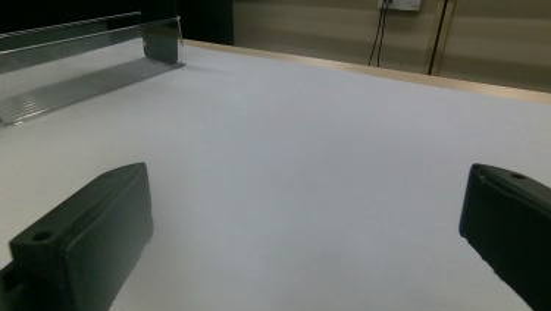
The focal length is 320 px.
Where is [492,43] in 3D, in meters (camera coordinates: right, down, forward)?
(0.893, -0.462, 1.296)

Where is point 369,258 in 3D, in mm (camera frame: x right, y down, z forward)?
(55, 61, 187)

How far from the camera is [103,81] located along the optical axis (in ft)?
1.323

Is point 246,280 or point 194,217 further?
point 194,217

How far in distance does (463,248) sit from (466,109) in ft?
0.698

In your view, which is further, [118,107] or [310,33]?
[310,33]

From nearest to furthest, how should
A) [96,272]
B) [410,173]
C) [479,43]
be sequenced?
1. [96,272]
2. [410,173]
3. [479,43]

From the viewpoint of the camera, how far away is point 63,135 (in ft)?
1.048

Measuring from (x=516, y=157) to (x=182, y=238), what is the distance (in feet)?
0.903

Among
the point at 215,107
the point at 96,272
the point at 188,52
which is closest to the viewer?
the point at 96,272

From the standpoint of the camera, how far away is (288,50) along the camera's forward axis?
173.0cm

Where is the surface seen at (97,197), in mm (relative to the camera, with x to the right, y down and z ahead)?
(-39, 9, 70)

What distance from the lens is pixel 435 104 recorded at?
0.359 m

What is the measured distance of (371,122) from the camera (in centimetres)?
32.8

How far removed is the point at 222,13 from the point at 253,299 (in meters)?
1.560

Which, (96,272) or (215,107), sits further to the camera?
(215,107)

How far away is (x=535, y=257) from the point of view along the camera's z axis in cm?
7.1

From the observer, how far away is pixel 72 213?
0.206ft

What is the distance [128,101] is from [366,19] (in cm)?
135.7

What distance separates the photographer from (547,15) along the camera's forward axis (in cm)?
117.6

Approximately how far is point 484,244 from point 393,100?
310 millimetres

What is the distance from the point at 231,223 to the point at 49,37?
1.290ft

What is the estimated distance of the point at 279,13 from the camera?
5.422ft
